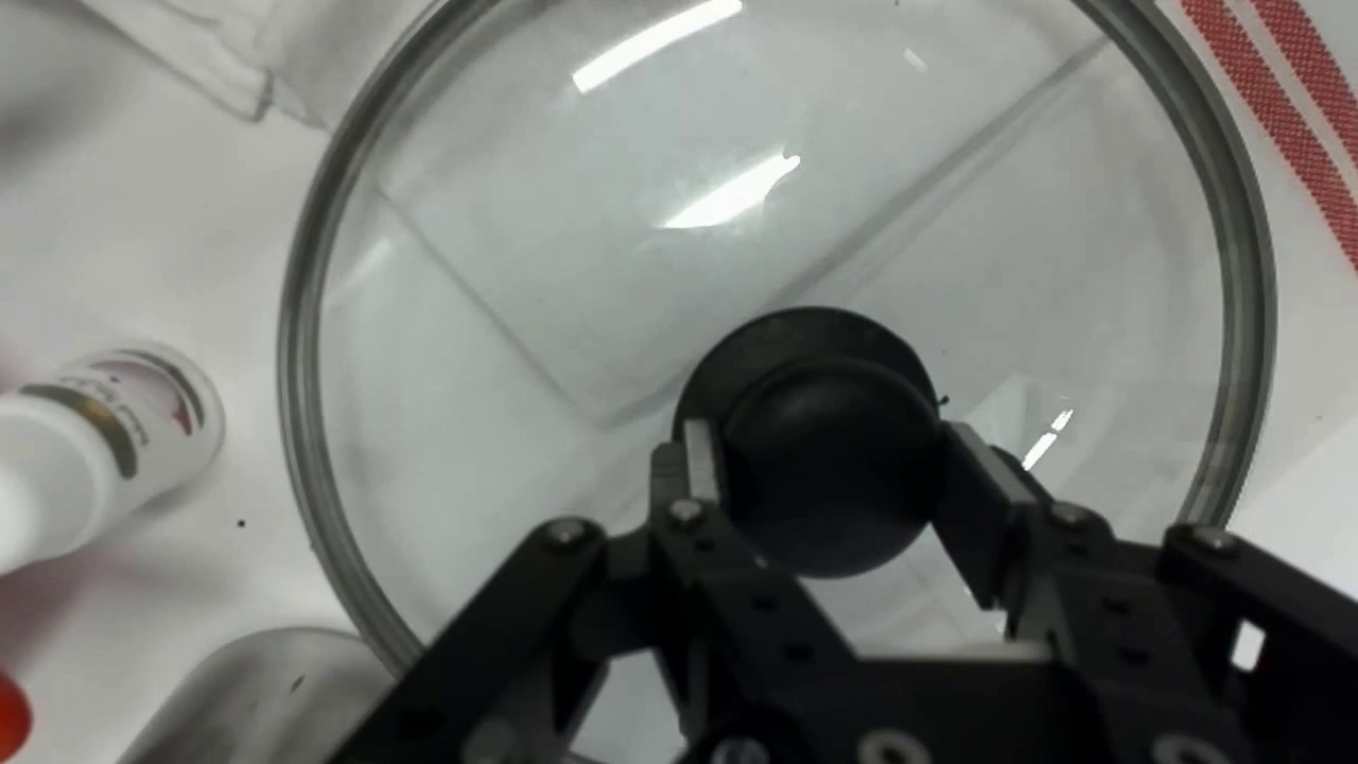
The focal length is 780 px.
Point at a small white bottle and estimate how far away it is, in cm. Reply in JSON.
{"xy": [94, 447], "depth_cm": 17.8}
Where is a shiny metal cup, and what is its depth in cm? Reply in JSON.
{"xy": [254, 699], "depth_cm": 22.1}
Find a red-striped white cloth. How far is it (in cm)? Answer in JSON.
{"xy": [1288, 149], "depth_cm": 22.5}
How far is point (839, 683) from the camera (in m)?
0.08
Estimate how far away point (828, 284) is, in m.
0.22
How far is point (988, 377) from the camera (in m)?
0.24
